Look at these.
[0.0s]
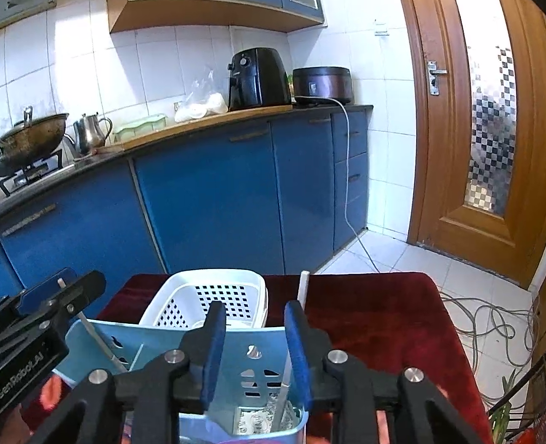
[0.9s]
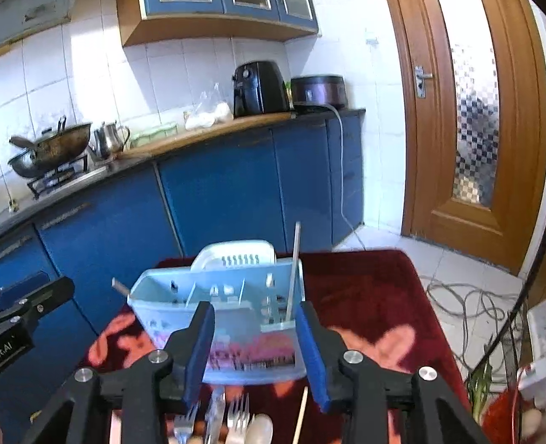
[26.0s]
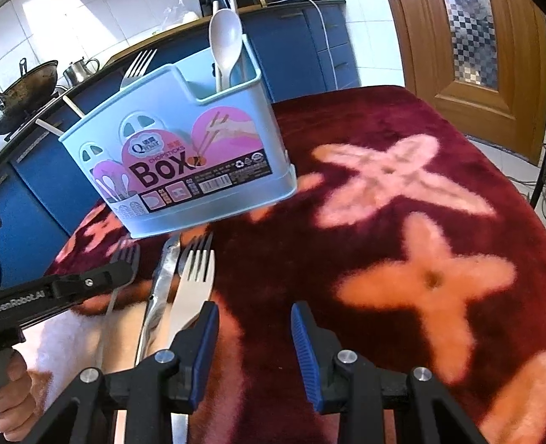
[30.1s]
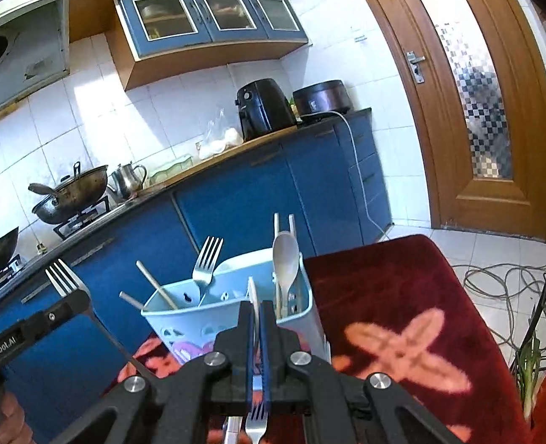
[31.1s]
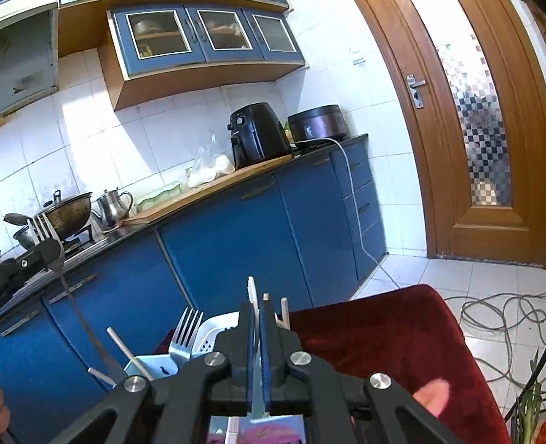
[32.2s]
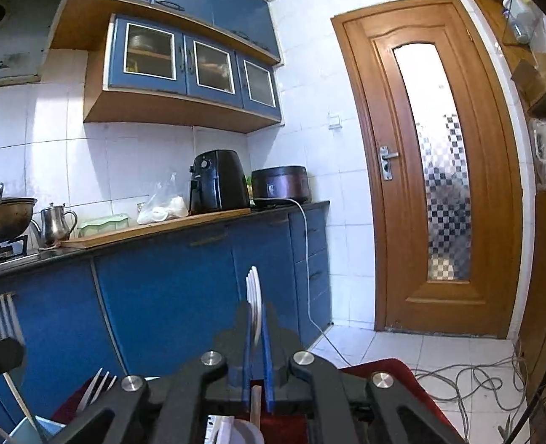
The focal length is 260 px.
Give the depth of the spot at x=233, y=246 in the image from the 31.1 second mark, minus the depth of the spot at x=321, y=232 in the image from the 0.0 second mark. -38.8 cm
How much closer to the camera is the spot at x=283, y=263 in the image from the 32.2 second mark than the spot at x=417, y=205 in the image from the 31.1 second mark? 21.7 cm
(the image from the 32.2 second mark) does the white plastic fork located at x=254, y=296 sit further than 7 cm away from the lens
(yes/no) yes
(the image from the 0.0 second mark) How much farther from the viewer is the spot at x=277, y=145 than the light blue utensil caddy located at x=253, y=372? about 69.3 cm
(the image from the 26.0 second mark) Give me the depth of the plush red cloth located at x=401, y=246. about 14.4 cm
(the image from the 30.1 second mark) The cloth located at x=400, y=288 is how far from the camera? about 34.8 cm
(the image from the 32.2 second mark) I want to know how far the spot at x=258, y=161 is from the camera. about 170.6 cm
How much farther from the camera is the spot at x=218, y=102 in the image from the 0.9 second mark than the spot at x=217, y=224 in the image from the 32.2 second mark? 22.6 cm
